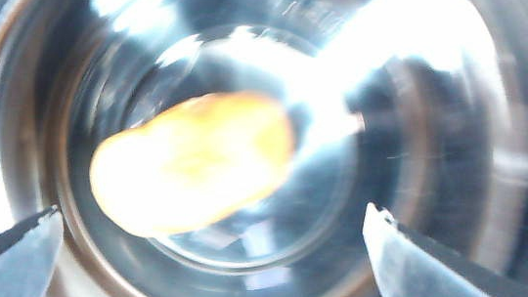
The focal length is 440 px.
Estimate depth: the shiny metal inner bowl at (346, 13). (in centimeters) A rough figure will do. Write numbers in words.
twenty-one centimetres

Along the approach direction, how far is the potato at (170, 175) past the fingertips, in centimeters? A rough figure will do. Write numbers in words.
five centimetres

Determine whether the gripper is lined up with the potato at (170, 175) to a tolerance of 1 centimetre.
nope

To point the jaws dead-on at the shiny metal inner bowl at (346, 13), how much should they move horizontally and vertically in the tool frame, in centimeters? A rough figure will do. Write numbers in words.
right by six centimetres, then up by five centimetres

